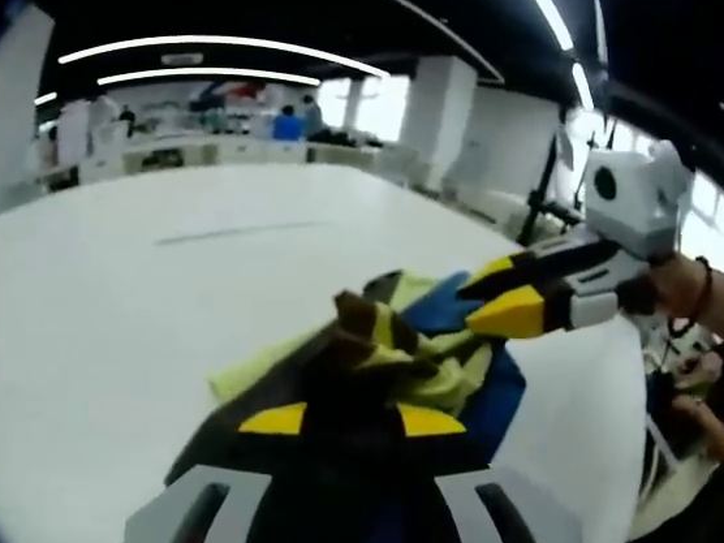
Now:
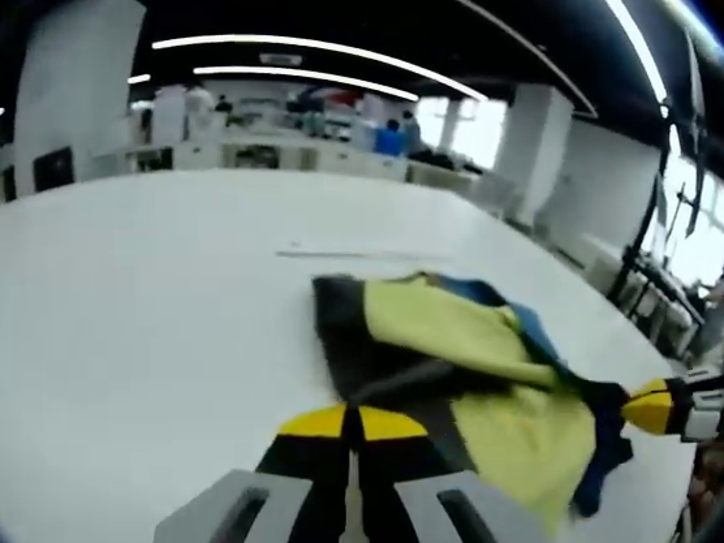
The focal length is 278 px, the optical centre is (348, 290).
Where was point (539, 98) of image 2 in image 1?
[442, 69]
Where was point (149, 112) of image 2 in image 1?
[54, 132]
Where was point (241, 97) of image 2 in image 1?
[143, 103]
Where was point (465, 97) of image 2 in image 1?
[367, 75]
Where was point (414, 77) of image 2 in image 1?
[316, 62]
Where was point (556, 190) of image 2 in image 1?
[464, 155]
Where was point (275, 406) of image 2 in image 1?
[149, 369]
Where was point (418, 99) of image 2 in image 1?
[320, 83]
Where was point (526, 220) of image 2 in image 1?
[434, 186]
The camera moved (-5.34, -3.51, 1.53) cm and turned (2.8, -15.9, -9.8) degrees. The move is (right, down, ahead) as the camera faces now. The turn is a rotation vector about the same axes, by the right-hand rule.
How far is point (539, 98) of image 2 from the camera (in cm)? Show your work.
Same point in image 1: (442, 69)
Lens distortion: too large to triangulate
Depth by eye: about 267.8 cm
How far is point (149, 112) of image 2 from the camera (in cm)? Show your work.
Same point in image 1: (54, 132)
Lens distortion: too large to triangulate
Depth by eye: about 140.8 cm
